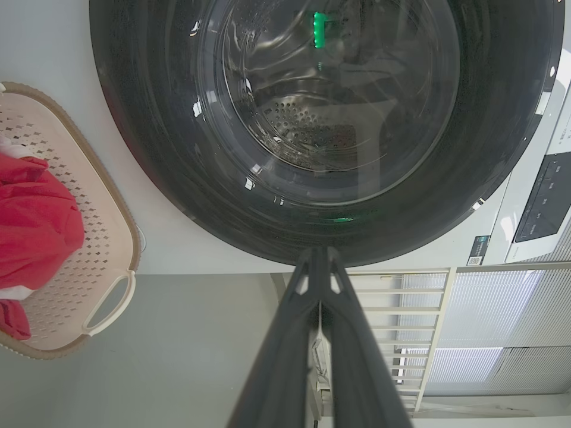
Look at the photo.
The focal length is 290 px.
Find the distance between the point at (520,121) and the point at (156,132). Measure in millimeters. ~425 millimeters
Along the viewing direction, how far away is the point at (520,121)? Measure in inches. ~11.3 inches
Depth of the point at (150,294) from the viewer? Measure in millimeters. ~751 millimeters
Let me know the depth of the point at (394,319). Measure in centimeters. ~197.2 centimeters
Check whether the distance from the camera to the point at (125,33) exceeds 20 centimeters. yes
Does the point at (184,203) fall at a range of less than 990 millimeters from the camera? yes
